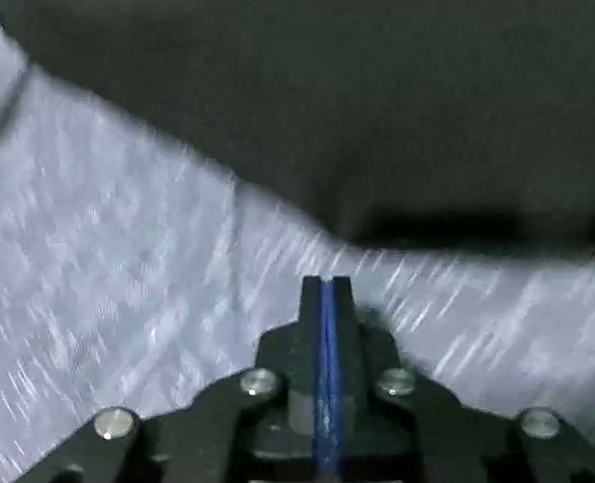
From where this photo was taken, how far away is the spot at <481, 396>? Report lengths in cm. Return JSON. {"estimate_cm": 11.3}
How far is the spot at <305, 410> beyond the spot at <556, 460> as seen from the camera? Report lengths in cm. Return JSON. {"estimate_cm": 2.1}
Which object, the spot at <36, 62> or the spot at <397, 428>, has more distance to the camera? Return JSON. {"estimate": "spot at <36, 62>"}
How far is the spot at <593, 323> from me, looking through this camera? Report lengths in cm. Return JSON. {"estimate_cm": 10.7}
Tell me how far it is between the spot at <397, 428> and the spot at <556, 460>. Report lengths in cm. Return JSON. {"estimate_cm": 2.9}
Could you tell me how far apart the spot at <48, 40> and the spot at <305, 410> really are? Report lengths in cm. Return JSON. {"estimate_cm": 25.7}
